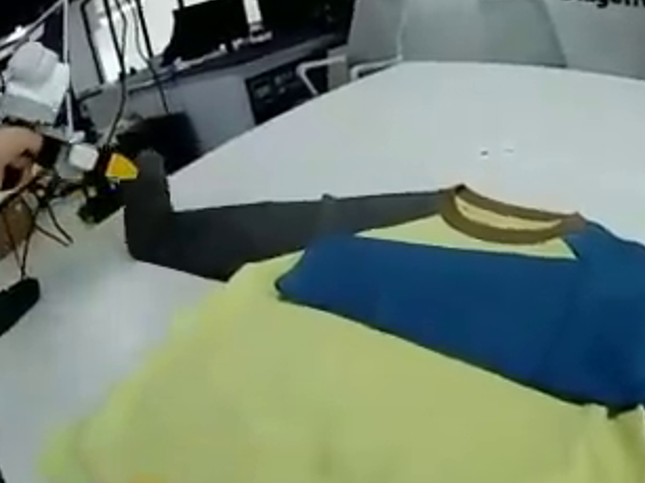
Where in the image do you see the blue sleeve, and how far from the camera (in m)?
(509,309), 0.278 m

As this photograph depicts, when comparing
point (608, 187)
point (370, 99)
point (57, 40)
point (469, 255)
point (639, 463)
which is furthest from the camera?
point (370, 99)

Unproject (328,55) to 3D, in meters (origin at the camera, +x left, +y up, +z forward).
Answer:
(-0.004, 1.057, 2.366)

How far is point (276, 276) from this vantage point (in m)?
0.37

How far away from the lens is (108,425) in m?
0.28

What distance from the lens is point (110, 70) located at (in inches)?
223.93

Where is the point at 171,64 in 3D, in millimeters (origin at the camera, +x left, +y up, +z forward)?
(1055, 1215, 2732)

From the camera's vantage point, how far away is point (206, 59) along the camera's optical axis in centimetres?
271.8

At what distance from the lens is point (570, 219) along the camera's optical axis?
0.35m

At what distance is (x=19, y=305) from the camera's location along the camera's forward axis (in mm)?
464

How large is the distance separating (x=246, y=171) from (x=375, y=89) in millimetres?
423

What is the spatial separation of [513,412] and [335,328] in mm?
138

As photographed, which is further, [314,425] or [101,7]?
[101,7]

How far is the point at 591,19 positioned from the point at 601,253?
8.036 ft

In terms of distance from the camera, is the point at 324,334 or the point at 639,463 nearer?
the point at 639,463

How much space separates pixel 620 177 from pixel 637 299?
0.23m

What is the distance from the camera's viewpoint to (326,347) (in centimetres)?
29.5

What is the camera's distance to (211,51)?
9.370ft
